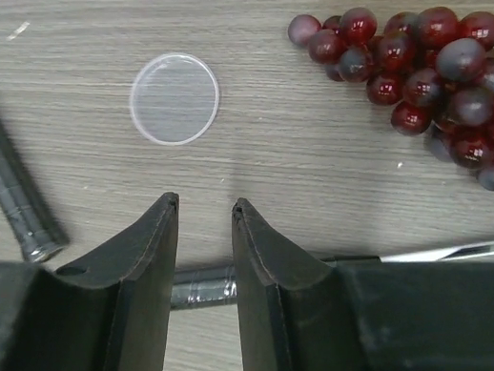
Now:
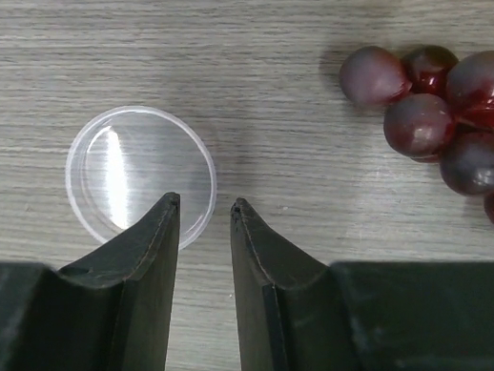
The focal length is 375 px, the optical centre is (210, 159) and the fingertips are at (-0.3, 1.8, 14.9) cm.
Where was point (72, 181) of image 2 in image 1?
[133, 103]
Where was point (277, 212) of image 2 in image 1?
[256, 120]
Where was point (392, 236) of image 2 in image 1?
[327, 135]
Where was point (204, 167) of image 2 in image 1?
[213, 93]
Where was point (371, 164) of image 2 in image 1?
[312, 90]
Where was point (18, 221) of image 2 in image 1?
[94, 130]
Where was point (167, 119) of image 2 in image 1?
[194, 65]
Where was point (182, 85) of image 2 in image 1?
[204, 46]
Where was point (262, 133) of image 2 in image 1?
[248, 72]
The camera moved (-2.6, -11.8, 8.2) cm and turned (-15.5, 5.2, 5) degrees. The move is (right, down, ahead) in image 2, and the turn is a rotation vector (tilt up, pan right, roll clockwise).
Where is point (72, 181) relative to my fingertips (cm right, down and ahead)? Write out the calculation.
Same point in image 1: (133, 103)
Lens distortion: small
Corrected for the turn = (133, 103) rotated by (15.5, -5.2, -5) degrees = (79, -1)
Shift in y = -1 - 181 = -182 px
Pixels from centre = -1 - 159 = -160 px
Depth = (focal length · move down - pixels from centre · move ahead) / shift = (375 · (-11.8) - (-160) · 8.2) / (-182) = (-4425 - (-1312)) / (-182) = -3113 / (-182) = 17.1 cm
Right of the camera = (x - centre x) · depth / focal length = (72 - 210) · 17.1 / 375 = -6.3 cm
Down from the camera = (y - centre y) · depth / focal length = (181 - 159) · 17.1 / 375 = 1.0 cm
From the fingertips = (right, down, depth) - fingertips = (-6.3, 1.0, 17.1) - (-0.3, 1.8, 14.9) = (-6.0, -0.8, 2.2) cm
Would the fingertips close on that exact spot? no
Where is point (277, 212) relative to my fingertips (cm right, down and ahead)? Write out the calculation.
Same point in image 1: (256, 120)
Lens distortion: small
Corrected for the turn = (256, 120) rotated by (15.5, -5.2, -5) degrees = (215, 10)
Shift in y = 10 - 212 = -202 px
Pixels from centre = 10 - 159 = -149 px
Depth = (focal length · move down - pixels from centre · move ahead) / shift = (375 · (-11.8) - (-149) · 8.2) / (-202) = (-4425 - (-1221.8)) / (-202) = -3203.2 / (-202) = 15.9 cm
Right of the camera = (x - centre x) · depth / focal length = (277 - 210) · 15.9 / 375 = 2.8 cm
Down from the camera = (y - centre y) · depth / focal length = (212 - 159) · 15.9 / 375 = 2.2 cm
From the fingertips = (right, down, depth) - fingertips = (2.8, 2.2, 15.9) - (-0.3, 1.8, 14.9) = (3.1, 0.4, 1.0) cm
Would the fingertips close on that exact spot? maybe
